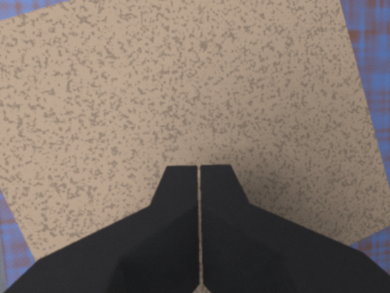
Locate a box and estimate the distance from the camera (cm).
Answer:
[179,99], 11.5 cm

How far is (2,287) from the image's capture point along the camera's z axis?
2.940 feet

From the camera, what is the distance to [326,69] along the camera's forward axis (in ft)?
0.412

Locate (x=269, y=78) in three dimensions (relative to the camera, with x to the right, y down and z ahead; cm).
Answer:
(3.1, -2.8, 12.1)

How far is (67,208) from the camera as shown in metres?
0.112

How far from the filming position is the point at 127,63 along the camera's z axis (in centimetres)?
11.0

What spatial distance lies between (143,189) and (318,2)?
0.105 m

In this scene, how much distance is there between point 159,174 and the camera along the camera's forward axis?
0.117m

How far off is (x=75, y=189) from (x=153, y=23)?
68mm

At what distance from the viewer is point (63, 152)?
0.109 metres

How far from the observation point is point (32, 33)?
10.3cm

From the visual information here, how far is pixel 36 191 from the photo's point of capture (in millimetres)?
109

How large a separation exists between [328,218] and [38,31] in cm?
13.9

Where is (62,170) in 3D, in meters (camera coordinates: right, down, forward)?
(-0.049, 0.009, 0.110)
